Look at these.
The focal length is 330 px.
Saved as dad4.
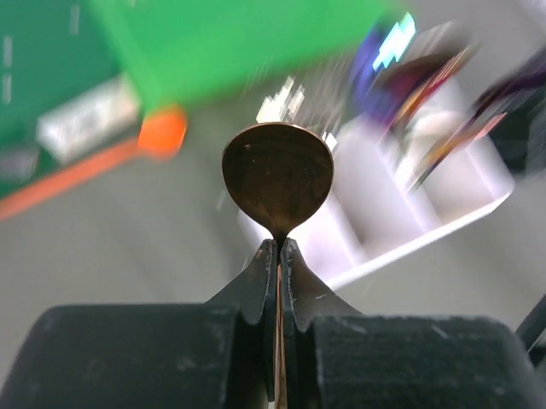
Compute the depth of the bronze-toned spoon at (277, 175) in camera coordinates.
4.8 in
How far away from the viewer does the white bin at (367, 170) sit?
10.7 in
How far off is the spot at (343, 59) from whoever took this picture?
14.6 in
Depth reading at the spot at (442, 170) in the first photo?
10.5 in
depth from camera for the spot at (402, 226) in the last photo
10.7 in
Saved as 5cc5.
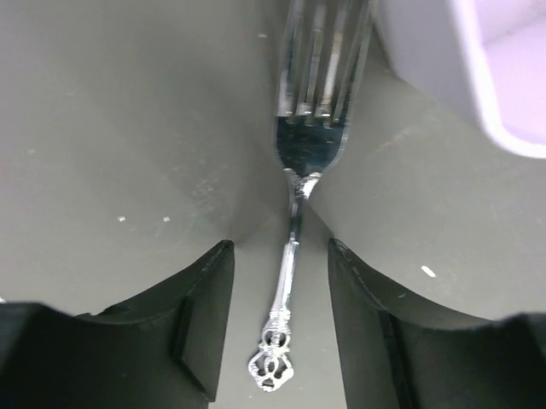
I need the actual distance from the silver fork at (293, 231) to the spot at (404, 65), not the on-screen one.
3.1 in
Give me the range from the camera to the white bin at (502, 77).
4.3 in
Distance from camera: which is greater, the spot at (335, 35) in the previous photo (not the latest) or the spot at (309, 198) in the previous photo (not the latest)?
the spot at (335, 35) in the previous photo (not the latest)
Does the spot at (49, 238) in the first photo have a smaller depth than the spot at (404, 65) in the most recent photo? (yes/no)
no
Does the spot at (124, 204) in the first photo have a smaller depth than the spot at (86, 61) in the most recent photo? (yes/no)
no
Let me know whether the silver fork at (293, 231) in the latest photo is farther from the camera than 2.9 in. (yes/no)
yes
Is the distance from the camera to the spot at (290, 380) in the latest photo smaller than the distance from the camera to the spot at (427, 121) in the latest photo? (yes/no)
no
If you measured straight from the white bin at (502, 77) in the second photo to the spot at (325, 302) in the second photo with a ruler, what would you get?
4.6 in
